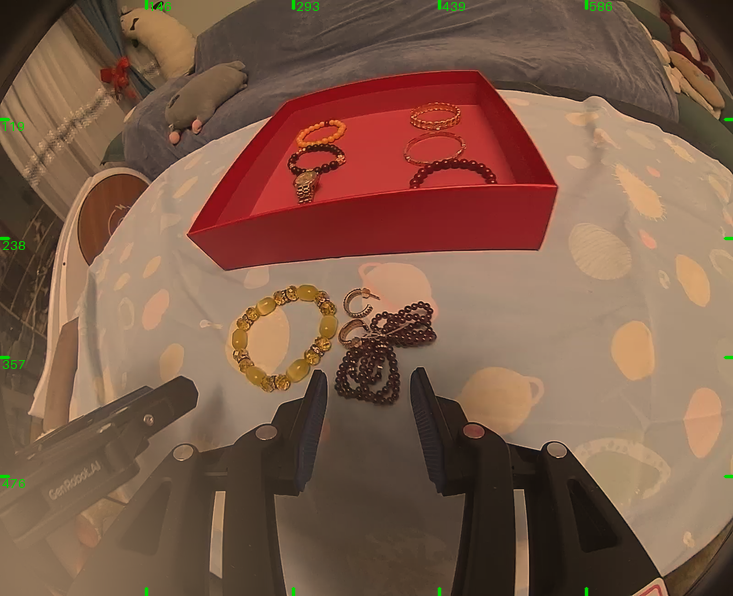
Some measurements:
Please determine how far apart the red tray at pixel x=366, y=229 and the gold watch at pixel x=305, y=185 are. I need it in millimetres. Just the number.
98

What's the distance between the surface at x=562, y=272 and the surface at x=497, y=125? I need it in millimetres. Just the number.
158

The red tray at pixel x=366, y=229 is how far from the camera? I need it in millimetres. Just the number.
157

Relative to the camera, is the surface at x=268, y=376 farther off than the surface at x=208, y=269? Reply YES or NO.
NO.

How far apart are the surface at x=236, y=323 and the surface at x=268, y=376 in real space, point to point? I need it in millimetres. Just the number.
50

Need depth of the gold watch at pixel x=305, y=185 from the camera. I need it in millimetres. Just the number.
218

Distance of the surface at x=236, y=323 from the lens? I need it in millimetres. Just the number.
182

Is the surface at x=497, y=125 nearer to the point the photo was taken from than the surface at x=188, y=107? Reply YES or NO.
YES.

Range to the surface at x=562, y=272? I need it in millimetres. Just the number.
138

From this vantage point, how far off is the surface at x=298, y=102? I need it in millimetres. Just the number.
280

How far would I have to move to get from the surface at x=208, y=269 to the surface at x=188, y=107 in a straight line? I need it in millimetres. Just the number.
1051

